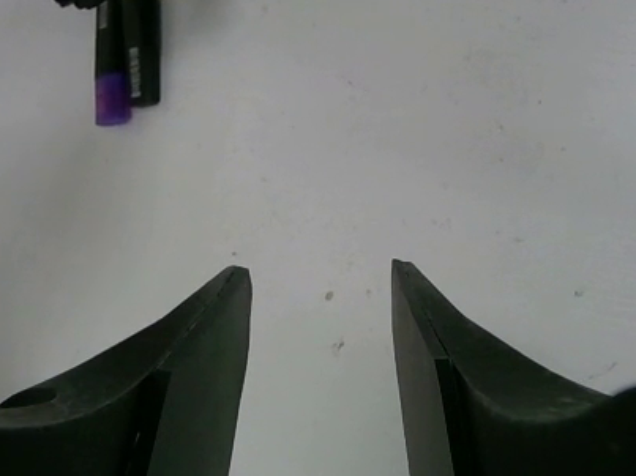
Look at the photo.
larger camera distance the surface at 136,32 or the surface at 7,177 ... the surface at 7,177
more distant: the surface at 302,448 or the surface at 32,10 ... the surface at 32,10
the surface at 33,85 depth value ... 48.8 centimetres
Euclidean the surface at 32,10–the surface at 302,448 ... 39.3 centimetres
